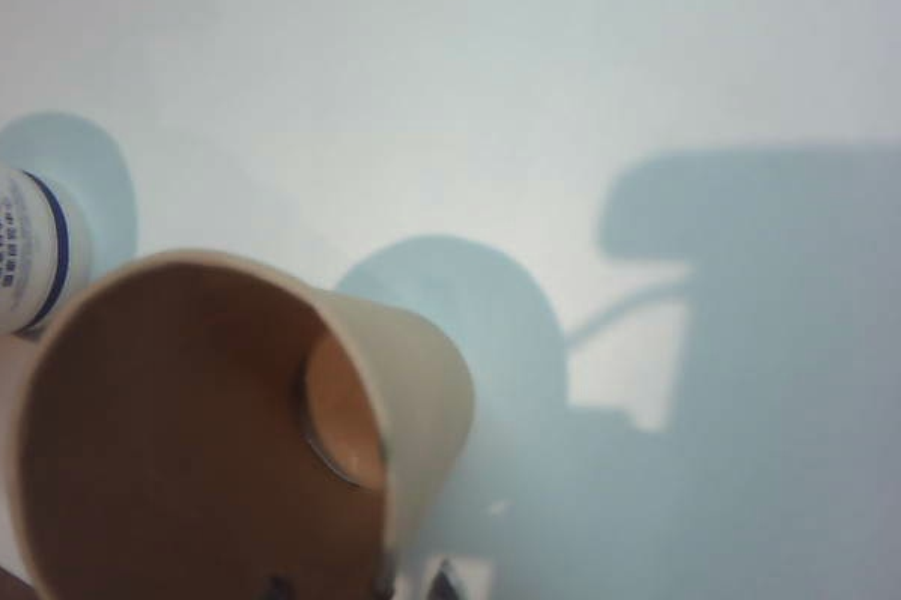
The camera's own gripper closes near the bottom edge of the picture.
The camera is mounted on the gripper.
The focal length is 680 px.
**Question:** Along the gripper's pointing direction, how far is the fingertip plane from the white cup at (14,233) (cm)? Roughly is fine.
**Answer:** Around 11 centimeters

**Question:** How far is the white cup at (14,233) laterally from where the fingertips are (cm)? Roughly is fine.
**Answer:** Left: 11 centimeters

